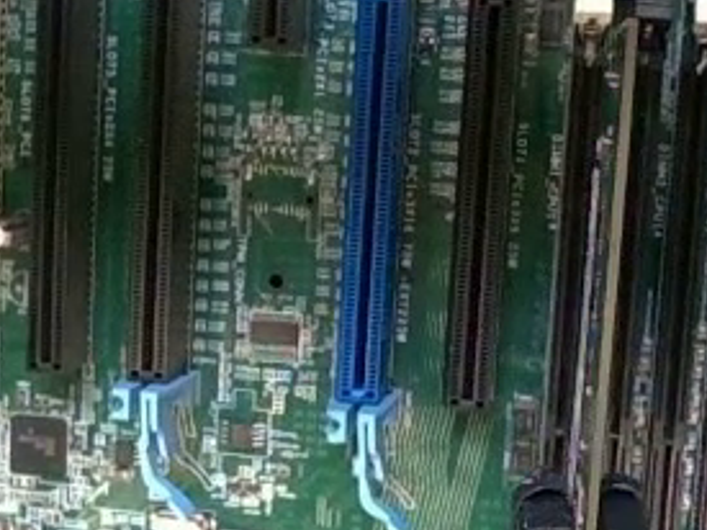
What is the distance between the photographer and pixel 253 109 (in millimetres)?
201

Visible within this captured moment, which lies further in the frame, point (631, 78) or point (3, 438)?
point (3, 438)

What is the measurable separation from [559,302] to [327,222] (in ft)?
0.156

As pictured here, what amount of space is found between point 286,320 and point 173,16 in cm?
6.1

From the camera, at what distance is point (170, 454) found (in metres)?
0.207

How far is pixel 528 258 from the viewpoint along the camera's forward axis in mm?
193

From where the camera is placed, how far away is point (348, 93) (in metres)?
0.197

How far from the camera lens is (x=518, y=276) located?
0.634 ft

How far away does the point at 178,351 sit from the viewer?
0.206 m

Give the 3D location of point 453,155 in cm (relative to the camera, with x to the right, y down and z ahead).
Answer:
(1.9, -2.1, 19.3)

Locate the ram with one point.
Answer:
(608, 271)

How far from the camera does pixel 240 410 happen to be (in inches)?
8.18

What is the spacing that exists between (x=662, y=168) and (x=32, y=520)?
0.479ft

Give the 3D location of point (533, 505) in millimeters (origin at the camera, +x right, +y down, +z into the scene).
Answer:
(26, 35, 146)

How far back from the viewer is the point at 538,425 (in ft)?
0.642

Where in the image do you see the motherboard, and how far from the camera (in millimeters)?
[266,191], 202 millimeters

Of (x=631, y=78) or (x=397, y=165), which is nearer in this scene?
(x=631, y=78)

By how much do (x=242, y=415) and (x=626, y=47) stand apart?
103mm
